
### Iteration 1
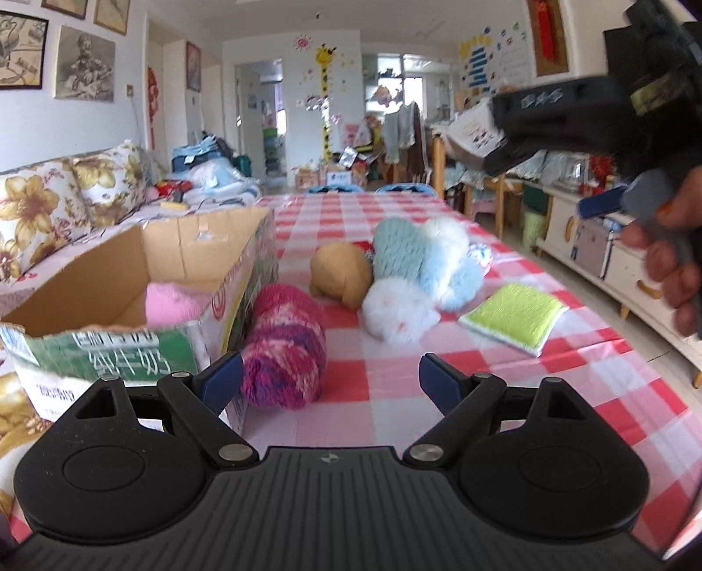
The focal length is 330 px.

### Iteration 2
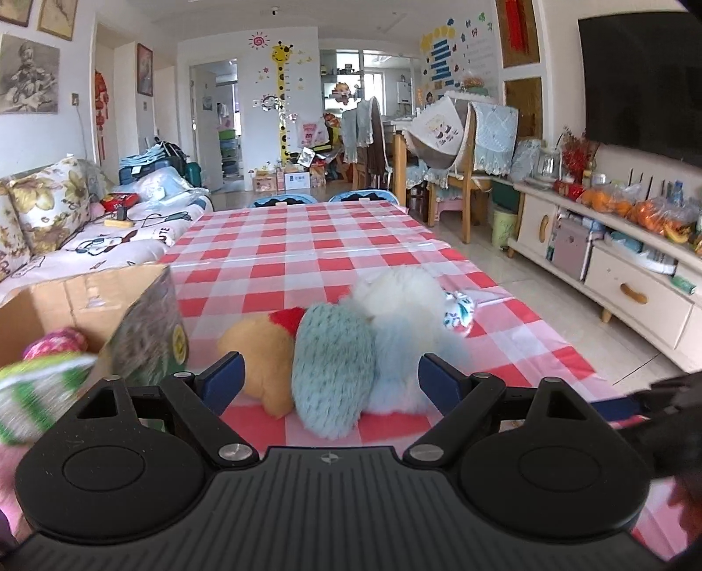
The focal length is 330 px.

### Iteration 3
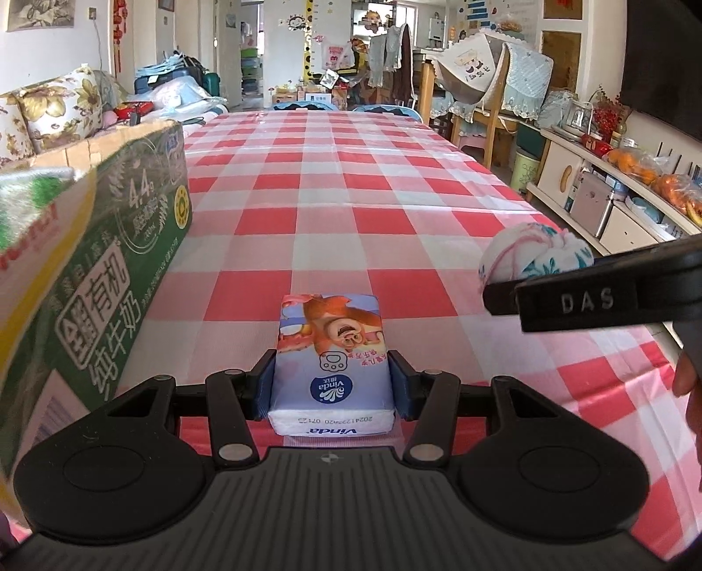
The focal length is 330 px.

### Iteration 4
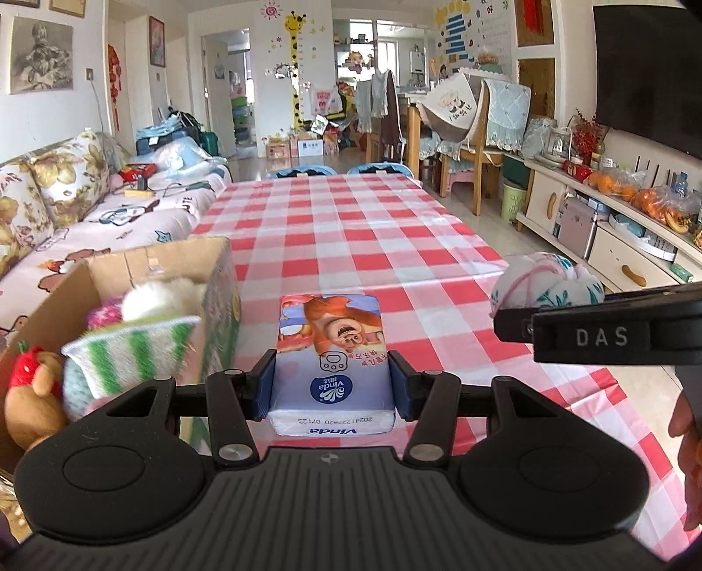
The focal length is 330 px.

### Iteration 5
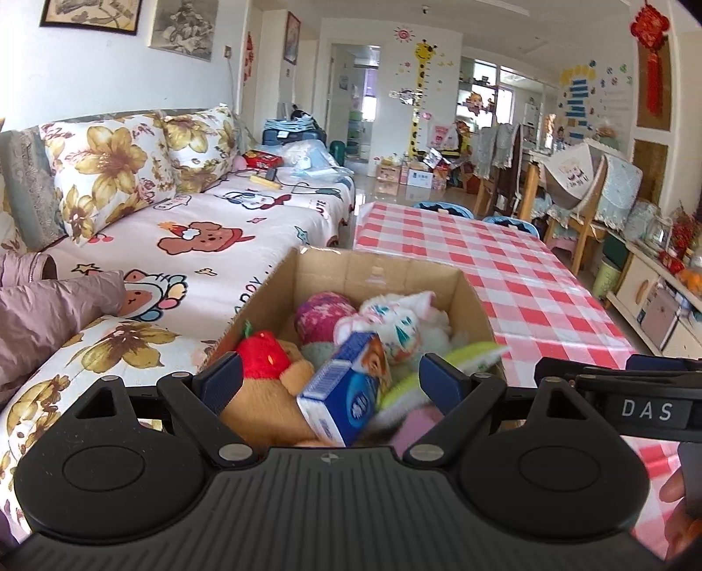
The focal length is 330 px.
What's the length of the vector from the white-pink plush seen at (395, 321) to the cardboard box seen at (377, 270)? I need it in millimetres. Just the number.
112
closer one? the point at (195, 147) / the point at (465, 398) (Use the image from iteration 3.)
point at (465, 398)
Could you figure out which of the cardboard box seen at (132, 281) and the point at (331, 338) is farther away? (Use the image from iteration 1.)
cardboard box seen at (132, 281)
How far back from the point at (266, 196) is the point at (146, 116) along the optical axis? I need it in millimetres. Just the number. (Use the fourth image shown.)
1424
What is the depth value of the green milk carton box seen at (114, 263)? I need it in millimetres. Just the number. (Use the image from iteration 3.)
136
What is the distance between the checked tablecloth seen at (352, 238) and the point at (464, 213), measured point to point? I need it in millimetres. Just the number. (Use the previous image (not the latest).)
1518
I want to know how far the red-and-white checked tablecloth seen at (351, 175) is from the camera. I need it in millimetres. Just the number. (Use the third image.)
346
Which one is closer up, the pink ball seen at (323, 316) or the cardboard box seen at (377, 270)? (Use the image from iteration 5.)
pink ball
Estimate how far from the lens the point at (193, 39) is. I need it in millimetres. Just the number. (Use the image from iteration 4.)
2800
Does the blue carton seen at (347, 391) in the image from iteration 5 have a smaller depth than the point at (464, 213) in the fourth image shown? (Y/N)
Y.
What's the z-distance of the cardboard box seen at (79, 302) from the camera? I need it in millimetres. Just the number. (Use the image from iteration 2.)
257
